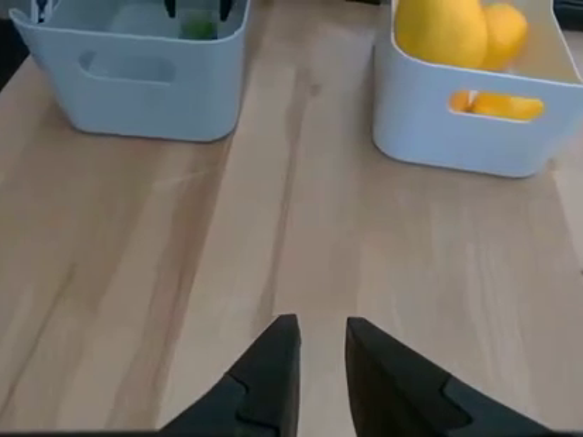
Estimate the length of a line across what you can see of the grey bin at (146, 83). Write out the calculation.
Real span ~ 12.3 cm
Opposite edges: (44, 70), (243, 70)
Apparent span = 243 - 44 = 199 px
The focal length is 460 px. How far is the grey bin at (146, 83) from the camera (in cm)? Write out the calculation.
Depth = focal length * real span / apparent span = 460 * 12.3 / 199 = 28.4 cm
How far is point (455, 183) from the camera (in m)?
0.321
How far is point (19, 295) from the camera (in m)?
0.249
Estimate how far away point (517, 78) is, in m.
0.258
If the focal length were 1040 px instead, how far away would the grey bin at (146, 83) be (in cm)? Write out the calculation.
Depth = focal length * real span / apparent span = 1040 * 12.3 / 199 = 64.3 cm
